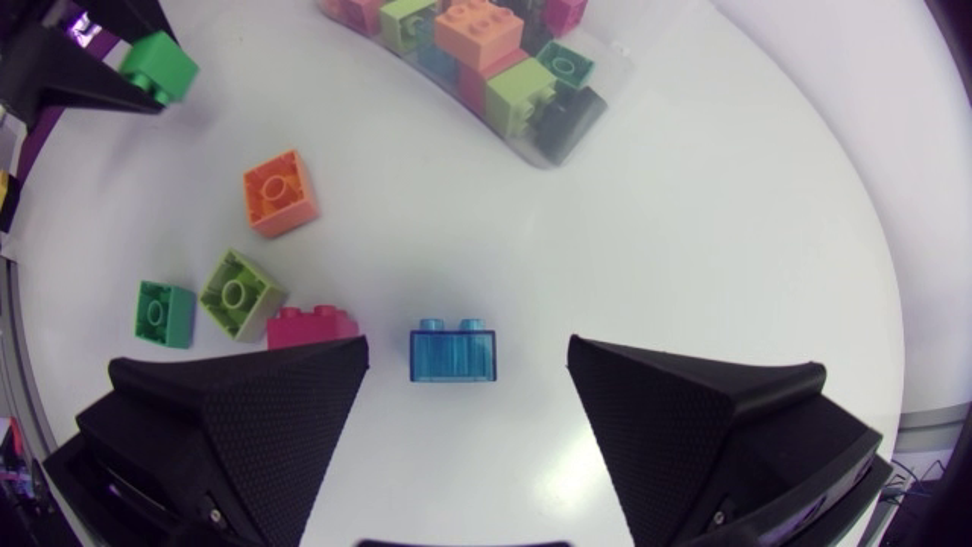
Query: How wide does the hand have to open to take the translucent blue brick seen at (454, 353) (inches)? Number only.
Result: 0.8
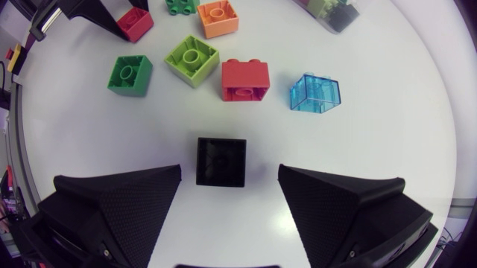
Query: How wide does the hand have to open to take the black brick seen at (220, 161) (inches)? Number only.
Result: 1.2
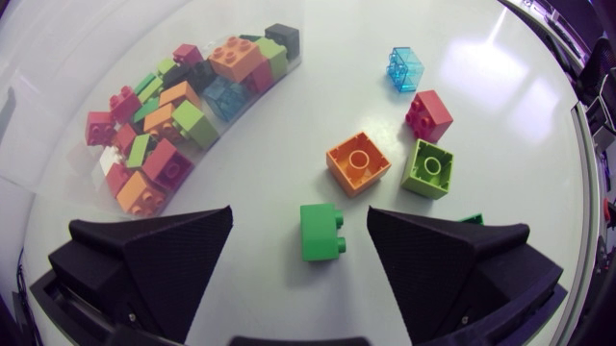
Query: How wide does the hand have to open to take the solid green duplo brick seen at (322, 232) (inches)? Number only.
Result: 0.8
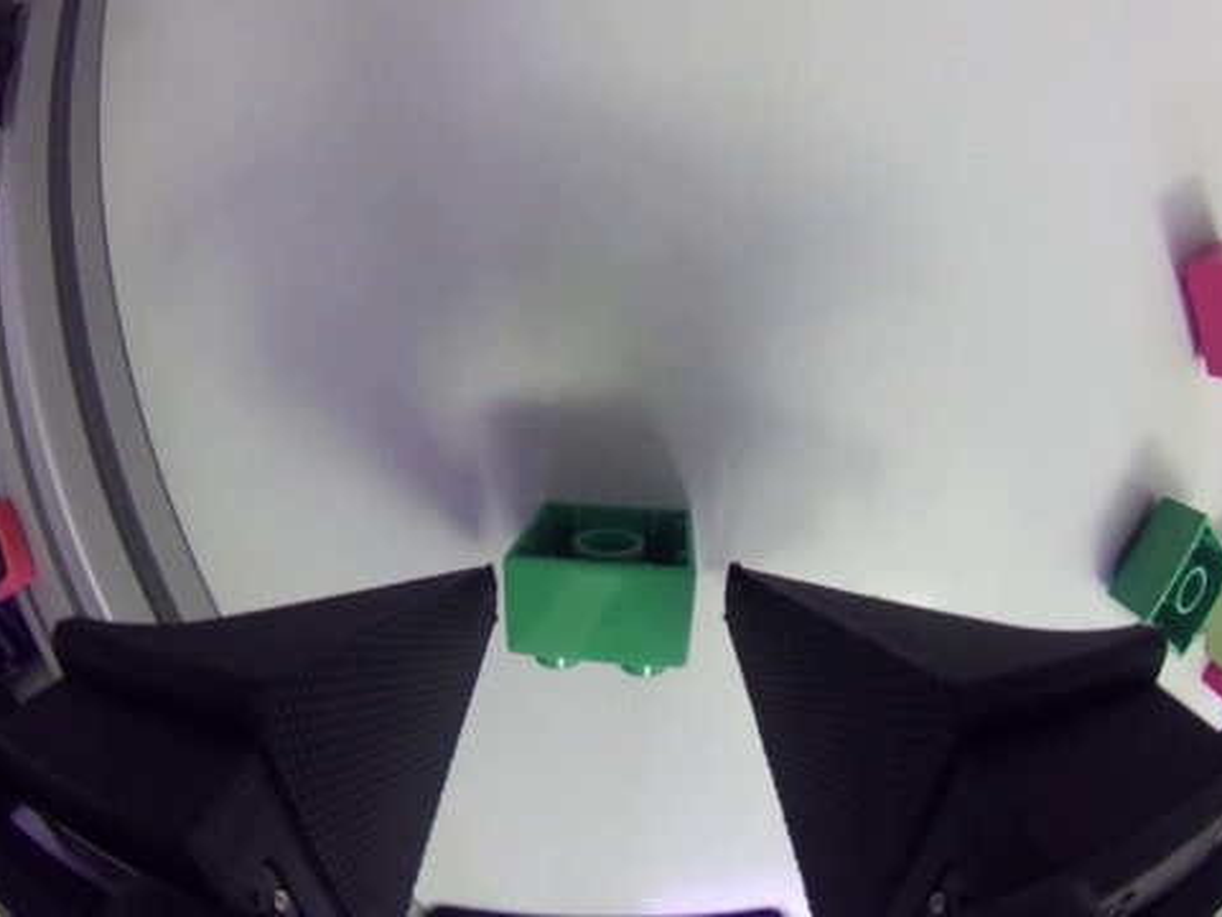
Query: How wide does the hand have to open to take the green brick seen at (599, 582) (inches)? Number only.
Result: 1.2
